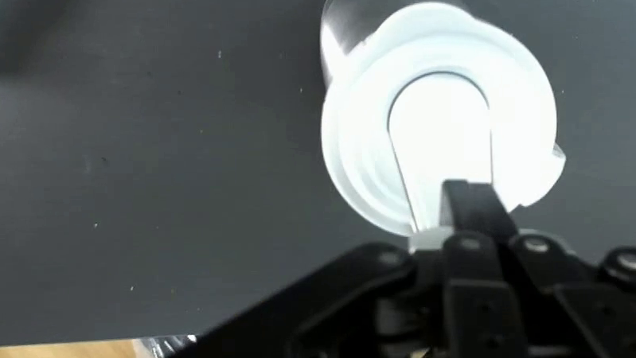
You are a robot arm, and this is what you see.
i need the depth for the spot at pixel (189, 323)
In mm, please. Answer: 543
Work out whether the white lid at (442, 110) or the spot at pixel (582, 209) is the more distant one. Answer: spot at pixel (582, 209)
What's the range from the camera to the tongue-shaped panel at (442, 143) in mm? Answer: 209
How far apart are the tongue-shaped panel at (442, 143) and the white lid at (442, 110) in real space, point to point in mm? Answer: 12
